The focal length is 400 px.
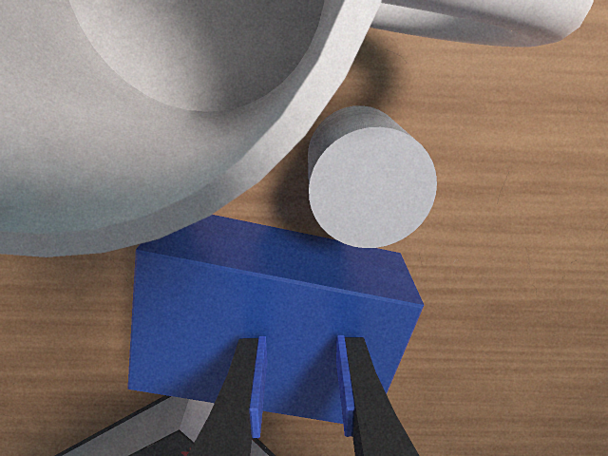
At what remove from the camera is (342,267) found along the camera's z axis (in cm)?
12.9

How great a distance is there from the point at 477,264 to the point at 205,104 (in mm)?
112

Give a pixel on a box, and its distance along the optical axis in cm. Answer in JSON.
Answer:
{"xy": [271, 298], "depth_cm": 11.8}

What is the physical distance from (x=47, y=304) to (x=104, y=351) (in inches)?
1.18

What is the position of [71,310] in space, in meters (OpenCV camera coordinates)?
(-0.093, 0.033, 0.161)

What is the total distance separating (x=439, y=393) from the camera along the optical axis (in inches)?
7.08

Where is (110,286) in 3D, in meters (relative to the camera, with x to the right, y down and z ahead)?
(-0.075, 0.023, 0.156)

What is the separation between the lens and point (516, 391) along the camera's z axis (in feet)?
0.588

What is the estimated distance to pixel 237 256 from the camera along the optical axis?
12.1 centimetres

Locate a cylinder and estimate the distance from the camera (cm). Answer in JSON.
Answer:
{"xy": [369, 178], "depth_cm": 10.1}

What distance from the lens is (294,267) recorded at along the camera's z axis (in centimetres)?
12.2

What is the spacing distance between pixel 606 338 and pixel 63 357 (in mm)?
227

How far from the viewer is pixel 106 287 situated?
157mm

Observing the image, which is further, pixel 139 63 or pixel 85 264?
pixel 85 264

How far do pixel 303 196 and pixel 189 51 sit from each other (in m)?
0.057

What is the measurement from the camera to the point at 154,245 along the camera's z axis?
11.6 cm

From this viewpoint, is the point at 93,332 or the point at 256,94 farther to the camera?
the point at 93,332

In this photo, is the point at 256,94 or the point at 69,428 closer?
the point at 256,94

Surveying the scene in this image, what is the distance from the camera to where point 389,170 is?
0.100 m
